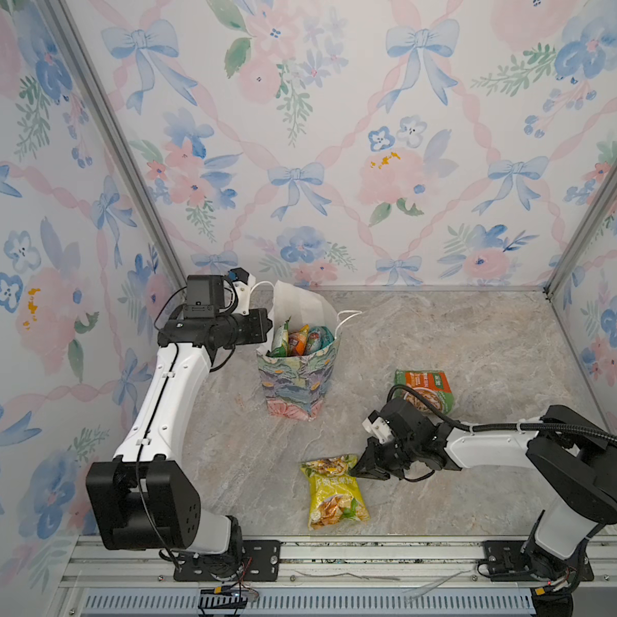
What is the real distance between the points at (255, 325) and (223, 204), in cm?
48.3
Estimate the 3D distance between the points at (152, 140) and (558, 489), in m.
1.063
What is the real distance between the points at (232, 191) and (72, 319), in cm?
49.1
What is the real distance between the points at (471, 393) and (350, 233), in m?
0.557
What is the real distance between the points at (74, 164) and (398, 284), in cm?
89.0
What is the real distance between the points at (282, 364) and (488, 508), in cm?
53.7
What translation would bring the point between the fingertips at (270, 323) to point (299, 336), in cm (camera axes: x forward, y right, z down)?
7.4, 5.3, 2.9
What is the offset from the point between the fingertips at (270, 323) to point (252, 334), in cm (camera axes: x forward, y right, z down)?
-10.1, -1.5, 2.4
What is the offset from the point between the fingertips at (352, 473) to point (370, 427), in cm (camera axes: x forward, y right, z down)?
0.9, 4.0, -9.8
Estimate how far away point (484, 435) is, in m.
0.594
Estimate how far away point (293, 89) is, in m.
0.832
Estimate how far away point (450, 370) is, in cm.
104.3
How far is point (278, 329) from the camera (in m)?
0.886
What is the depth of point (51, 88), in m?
0.710
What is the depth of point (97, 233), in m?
0.846
